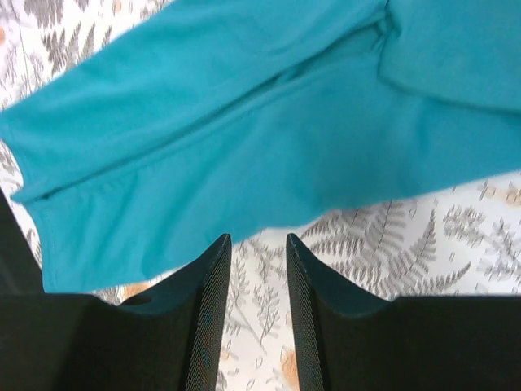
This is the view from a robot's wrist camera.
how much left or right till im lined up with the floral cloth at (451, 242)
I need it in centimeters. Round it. 13 to the right
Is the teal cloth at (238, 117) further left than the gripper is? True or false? True
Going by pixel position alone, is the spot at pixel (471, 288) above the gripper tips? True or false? False
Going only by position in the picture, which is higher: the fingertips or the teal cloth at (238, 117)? The teal cloth at (238, 117)
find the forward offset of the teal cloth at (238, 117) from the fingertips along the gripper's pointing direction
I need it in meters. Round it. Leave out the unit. 0.13
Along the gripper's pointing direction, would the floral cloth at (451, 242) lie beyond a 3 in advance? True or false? False
